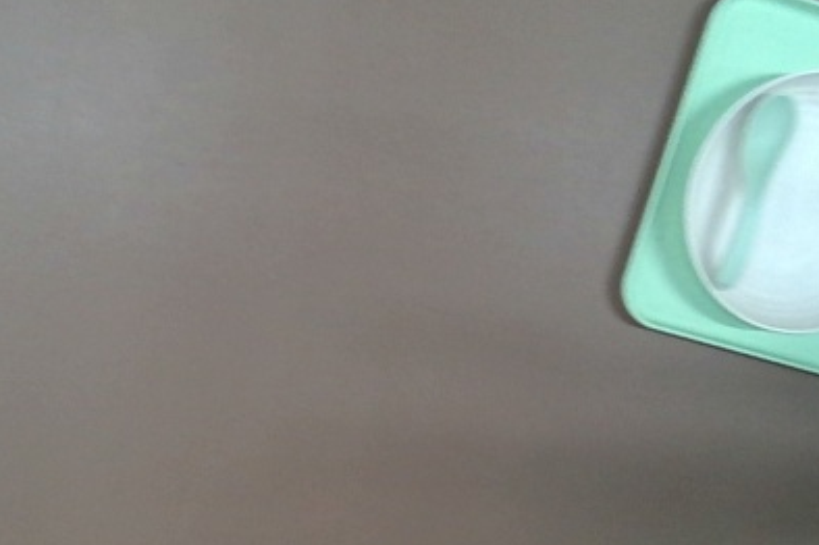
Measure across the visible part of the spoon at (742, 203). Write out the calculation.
Physical span ≈ 14.9 cm
Edges: (715, 282), (780, 93)
Span in pixels = √((780 - 715)² + (282 - 93)²) = 200 px
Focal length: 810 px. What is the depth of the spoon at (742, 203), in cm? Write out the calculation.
Depth = focal length × physical span / span in pixels = 810 × 14.9 / 200 = 60.3 cm
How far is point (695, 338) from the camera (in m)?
0.632
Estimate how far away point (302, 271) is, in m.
0.611
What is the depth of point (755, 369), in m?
0.641
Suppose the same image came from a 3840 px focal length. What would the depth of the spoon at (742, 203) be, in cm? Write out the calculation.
Depth = focal length × physical span / span in pixels = 3840 × 14.9 / 200 = 286.1 cm
